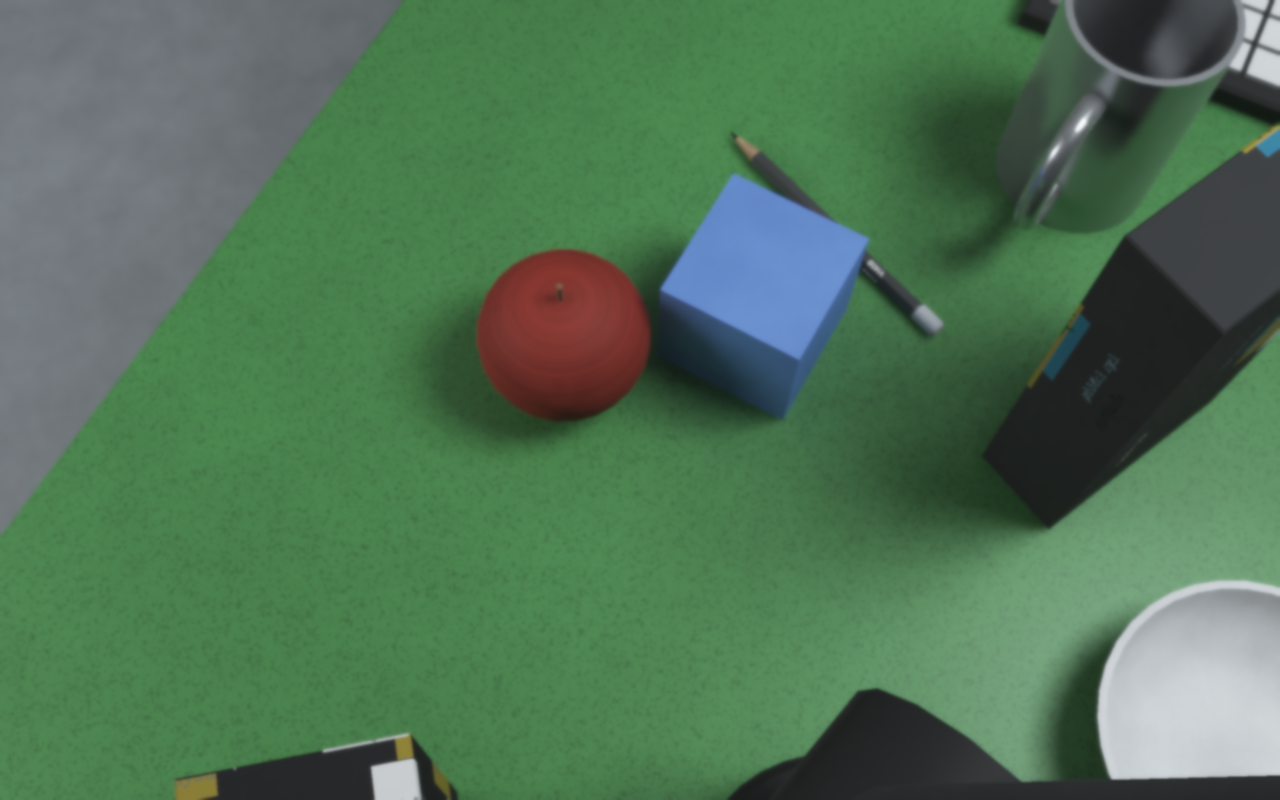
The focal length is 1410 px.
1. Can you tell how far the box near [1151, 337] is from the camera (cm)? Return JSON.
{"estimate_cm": 43.8}
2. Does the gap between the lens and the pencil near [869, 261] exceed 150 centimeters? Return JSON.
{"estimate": false}
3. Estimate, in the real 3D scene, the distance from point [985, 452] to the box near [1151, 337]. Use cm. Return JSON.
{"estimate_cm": 15.2}
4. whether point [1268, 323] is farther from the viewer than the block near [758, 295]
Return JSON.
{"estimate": false}
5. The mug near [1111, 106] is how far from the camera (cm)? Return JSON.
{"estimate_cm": 54.8}
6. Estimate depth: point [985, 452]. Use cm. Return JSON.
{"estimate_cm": 58.3}
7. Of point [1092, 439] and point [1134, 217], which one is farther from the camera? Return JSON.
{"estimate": "point [1134, 217]"}
